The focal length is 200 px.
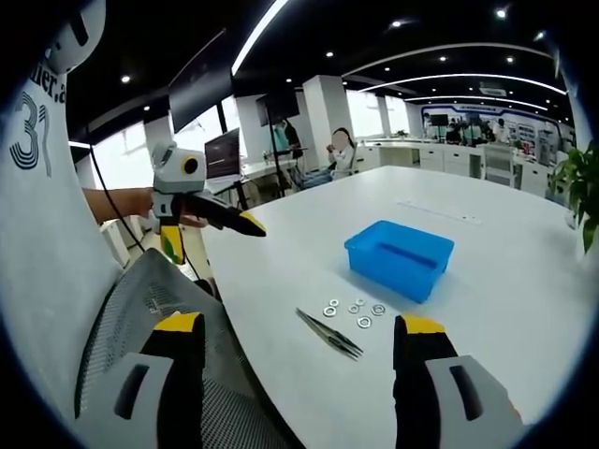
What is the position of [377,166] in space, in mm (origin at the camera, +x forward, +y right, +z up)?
(3059, 1291, 1036)

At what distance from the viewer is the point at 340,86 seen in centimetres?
363.0

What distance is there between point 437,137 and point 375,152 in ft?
8.43

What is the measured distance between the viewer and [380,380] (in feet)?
0.51

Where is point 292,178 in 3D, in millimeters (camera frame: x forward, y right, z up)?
(2464, -112, 637)

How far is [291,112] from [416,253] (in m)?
1.85

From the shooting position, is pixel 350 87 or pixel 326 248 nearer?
pixel 326 248

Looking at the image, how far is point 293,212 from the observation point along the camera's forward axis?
0.68 metres

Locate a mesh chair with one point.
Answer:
(159, 309)

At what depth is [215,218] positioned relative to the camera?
0.27 m

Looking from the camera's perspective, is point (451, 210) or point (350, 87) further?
point (350, 87)

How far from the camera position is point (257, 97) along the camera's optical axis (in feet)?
12.24

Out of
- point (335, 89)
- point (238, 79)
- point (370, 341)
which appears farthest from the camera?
point (335, 89)

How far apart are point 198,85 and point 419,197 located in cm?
103.3

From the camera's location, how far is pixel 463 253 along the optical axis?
298 millimetres

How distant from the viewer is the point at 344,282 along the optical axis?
32.1 cm

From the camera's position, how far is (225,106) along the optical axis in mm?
3545

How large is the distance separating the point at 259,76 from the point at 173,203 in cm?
431.6
